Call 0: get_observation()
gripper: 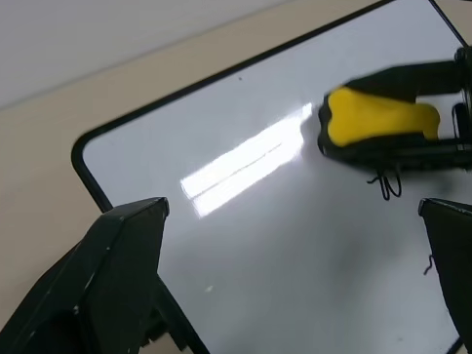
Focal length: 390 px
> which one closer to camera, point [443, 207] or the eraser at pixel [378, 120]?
Point [443, 207]
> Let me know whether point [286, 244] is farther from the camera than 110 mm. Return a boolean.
True
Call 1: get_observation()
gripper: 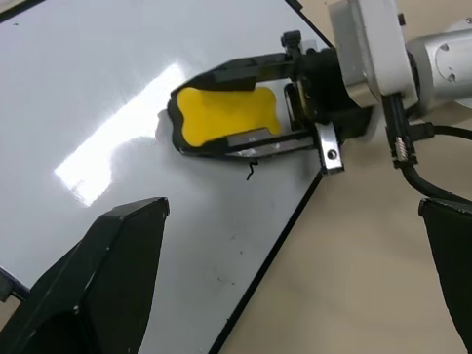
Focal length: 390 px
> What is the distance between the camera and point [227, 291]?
Approximately 221 mm
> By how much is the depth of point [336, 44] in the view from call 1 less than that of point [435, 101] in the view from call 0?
40 mm
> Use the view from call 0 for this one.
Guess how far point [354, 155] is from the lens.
Approximately 198 mm
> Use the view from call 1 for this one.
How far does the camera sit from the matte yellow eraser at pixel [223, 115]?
Approximately 227 mm
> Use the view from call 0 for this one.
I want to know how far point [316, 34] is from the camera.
Approximately 229 mm
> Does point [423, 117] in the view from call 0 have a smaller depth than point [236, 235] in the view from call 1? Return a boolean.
True
